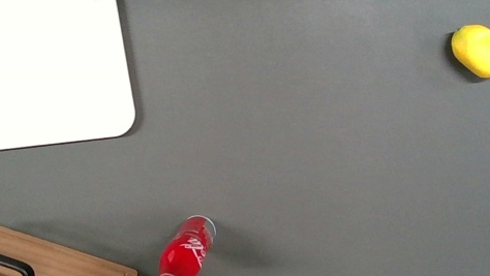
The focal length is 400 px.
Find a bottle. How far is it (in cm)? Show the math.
Pixel: (181, 261)
Endpoints: (164, 250), (199, 270)
Size in pixels = sqrt((199 - 164)**2 + (270 - 250)**2) = 40 px
Physical size ~ 5.2 cm
Depth = focal length * physical size / size in pixels = 400 * 5.2 / 40 = 52.0 cm
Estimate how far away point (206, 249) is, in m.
0.56
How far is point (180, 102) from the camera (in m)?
0.57
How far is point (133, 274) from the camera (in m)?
0.60
